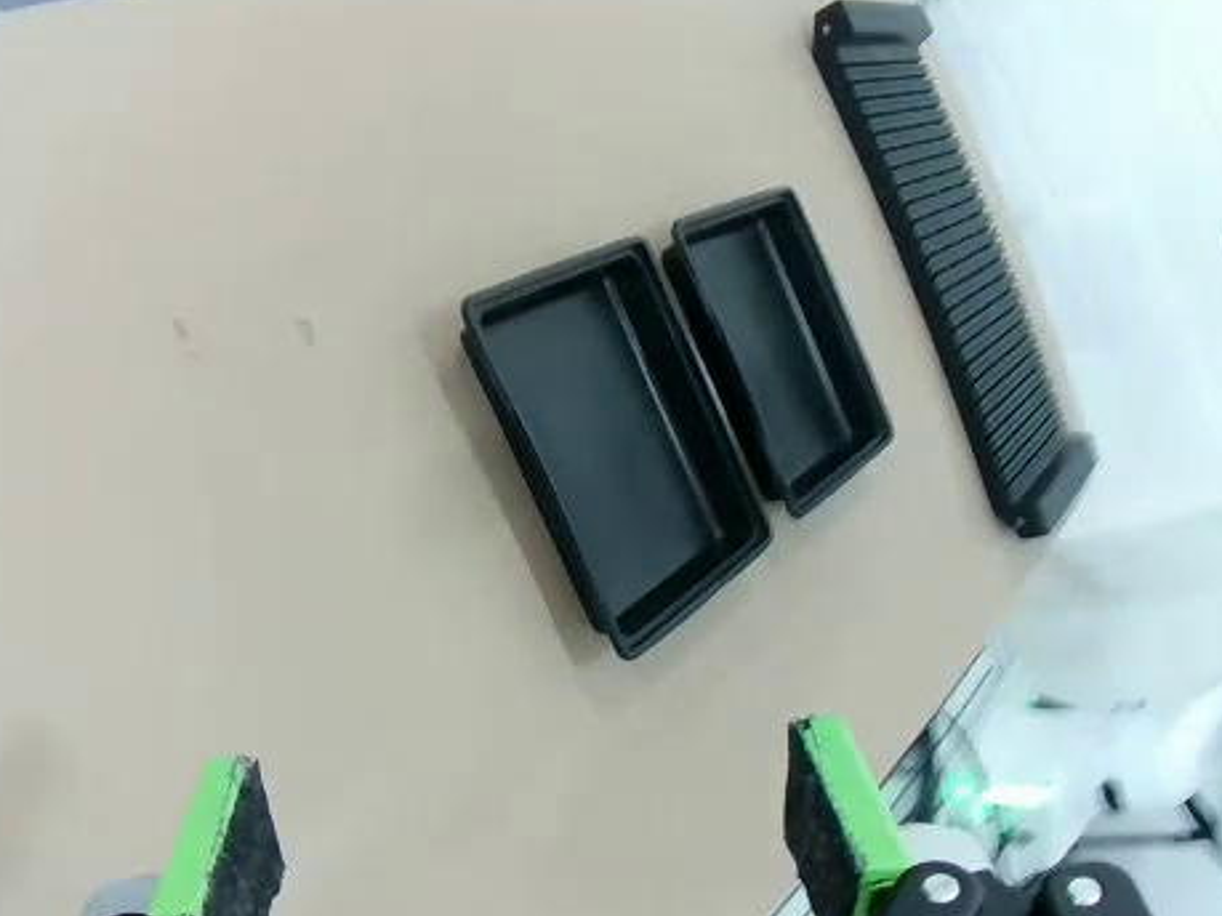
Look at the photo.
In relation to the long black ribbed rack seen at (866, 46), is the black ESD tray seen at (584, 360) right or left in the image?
left

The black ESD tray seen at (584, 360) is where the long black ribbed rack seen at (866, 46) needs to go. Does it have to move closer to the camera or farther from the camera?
closer

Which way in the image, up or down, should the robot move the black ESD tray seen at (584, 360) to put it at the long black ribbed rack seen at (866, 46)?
up

